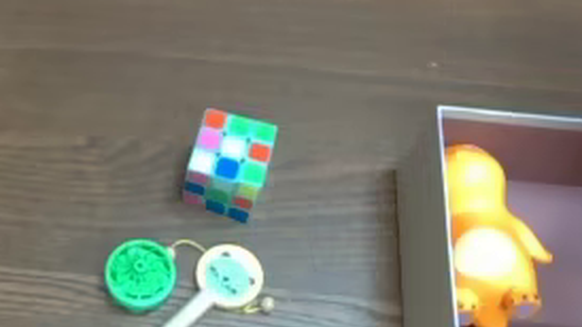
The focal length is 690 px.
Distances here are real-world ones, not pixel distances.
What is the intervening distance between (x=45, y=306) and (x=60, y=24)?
0.265 m

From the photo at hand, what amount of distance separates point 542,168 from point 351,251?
0.555 ft

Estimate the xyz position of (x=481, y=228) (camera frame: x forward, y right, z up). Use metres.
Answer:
(0.511, 0.130, -0.047)

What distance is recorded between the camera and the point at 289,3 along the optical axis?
0.670 metres

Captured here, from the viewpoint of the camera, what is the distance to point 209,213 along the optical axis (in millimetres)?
546

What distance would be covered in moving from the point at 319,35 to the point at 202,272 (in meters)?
0.262

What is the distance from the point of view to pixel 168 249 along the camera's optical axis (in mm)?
518

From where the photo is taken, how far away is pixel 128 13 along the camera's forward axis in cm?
63.0

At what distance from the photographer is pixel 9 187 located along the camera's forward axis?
52.2 cm

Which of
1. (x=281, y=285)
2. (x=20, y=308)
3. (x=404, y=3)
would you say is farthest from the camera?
(x=404, y=3)

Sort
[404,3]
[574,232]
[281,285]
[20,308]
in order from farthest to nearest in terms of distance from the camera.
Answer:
[404,3], [574,232], [281,285], [20,308]

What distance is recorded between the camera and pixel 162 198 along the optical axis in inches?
21.43

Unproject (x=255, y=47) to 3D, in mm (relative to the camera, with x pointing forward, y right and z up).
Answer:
(637, -34, 102)

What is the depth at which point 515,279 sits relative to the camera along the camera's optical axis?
0.491 m

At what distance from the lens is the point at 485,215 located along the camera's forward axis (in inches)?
20.65

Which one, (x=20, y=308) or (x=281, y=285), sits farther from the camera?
(x=281, y=285)

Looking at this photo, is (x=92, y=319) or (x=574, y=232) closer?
(x=92, y=319)

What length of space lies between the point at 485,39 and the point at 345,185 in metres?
0.215

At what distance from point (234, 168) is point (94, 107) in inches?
5.96

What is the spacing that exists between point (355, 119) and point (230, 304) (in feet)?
0.677

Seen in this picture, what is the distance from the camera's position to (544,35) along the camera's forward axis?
2.318ft

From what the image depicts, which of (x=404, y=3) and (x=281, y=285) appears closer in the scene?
(x=281, y=285)

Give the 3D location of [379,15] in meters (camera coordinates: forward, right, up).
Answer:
(0.682, 0.077, 0.134)
